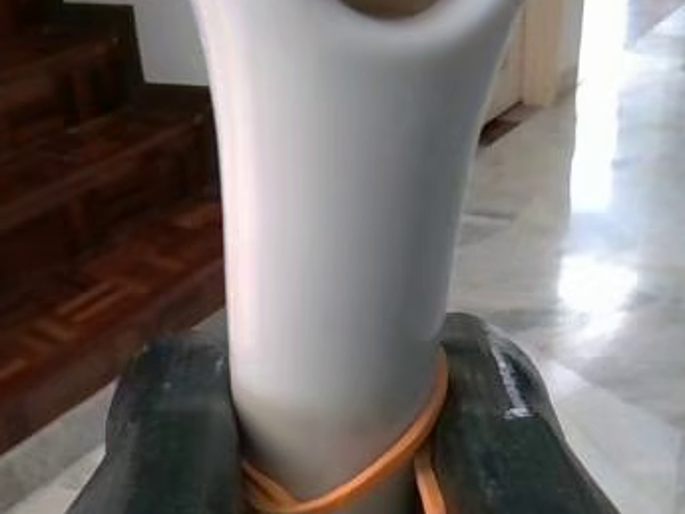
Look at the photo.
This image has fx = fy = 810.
Q: Determine whether the broom handle at (x=335, y=244) is positioned at a distance of less than 0.11 meters from the camera.
A: yes
Q: What's the depth to point (x=202, y=387)? Answer in a sentence.
A: Point (x=202, y=387) has a depth from the camera of 0.075 meters.
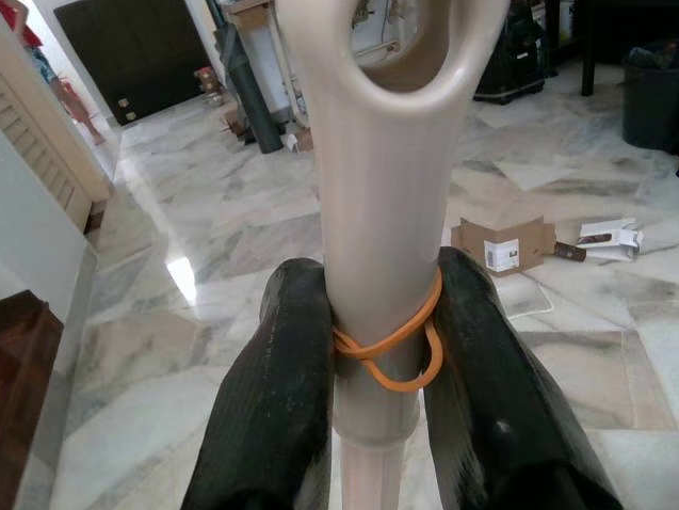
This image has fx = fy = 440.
Q: Determine whether point (x=571, y=289) is positioned at a distance of less than 2.3 meters from the camera.
A: yes
Q: What's the depth to point (x=344, y=329)? Answer in a sentence.
A: Point (x=344, y=329) has a depth from the camera of 0.078 meters.
